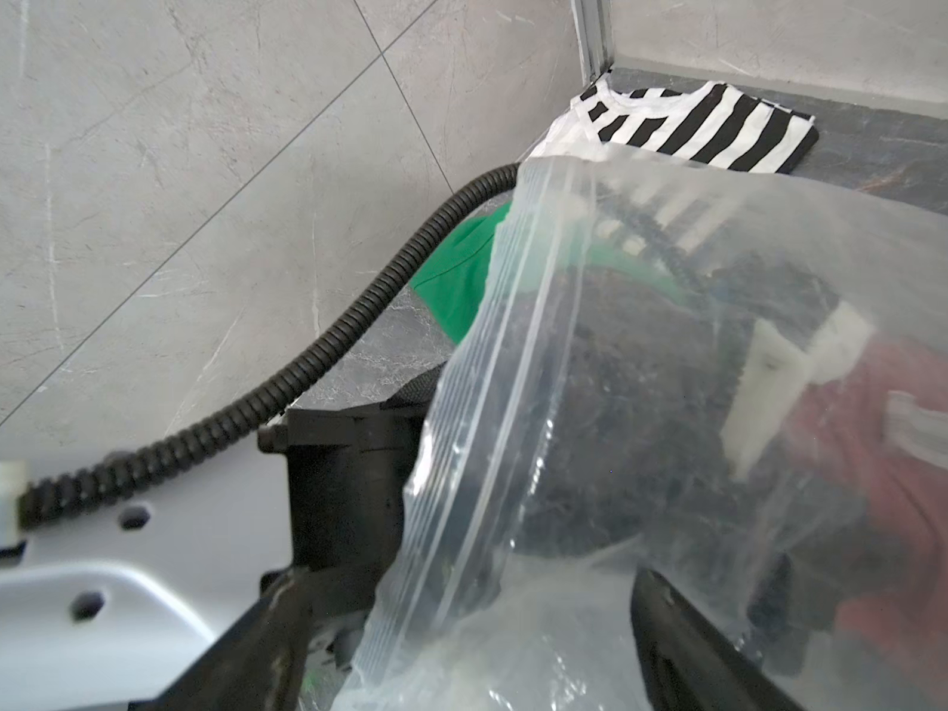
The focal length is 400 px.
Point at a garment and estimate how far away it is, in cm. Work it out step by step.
Pixel: (719, 128)
Edges: (562, 114), (817, 133)
Size in the image = sqrt((817 - 562)^2 + (133 - 114)^2) = 256 px
Actual size: about 26.7 cm
Distance from the camera = focal length * actual size / size in the image = 400 * 26.7 / 256 = 41.7 cm
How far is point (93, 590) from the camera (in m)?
0.090
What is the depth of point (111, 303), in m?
0.407
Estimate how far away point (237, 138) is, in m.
0.397
